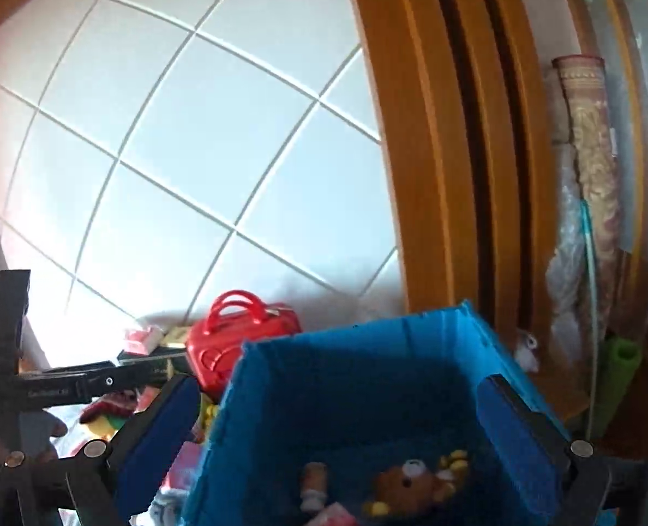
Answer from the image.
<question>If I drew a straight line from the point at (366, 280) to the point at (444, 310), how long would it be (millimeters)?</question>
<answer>448 millimeters</answer>
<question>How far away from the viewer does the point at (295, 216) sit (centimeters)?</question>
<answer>92.6 centimeters</answer>
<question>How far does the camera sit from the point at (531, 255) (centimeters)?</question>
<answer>86.6 centimeters</answer>
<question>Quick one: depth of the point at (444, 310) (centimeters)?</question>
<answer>56.3 centimeters</answer>
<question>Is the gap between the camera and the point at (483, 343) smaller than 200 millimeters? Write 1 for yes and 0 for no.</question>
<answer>0</answer>
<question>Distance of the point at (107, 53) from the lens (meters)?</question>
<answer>0.714 meters</answer>
